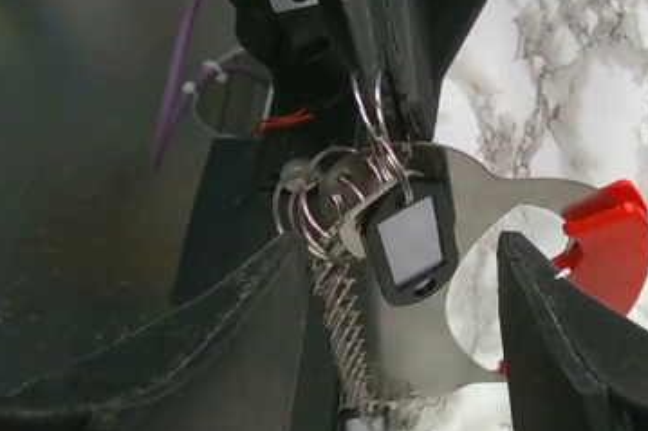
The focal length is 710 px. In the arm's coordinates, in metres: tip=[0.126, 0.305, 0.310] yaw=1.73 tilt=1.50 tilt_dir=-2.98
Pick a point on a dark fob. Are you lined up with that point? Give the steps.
Dark fob: at (410, 238)
Where the gripper would land if lowered straight down: (404, 266)
Gap right in the image ~ 0.001 m
Gap up in the image ~ 0.005 m
Image right, in the arm's axes = (cos(yaw), sin(yaw)) = (cos(1.73), sin(1.73)) = (-0.159, 0.987)
Image up, in the arm's axes = (-sin(yaw), cos(yaw)) = (-0.987, -0.159)
Move = gap right * image right + gap up * image up = 0.001 * (-0.159, 0.987) + 0.005 * (-0.987, -0.159) = (-0.005, 0.000) m
New position = tip + move = (0.126, 0.305) + (-0.005, 0.000) = (0.121, 0.305) m
Distance to move = sqrt((-0.005)**2 + 0.000**2) = 0.005 m
Lined up (within 0.02 m)? 0.005 < 0.02, so yes
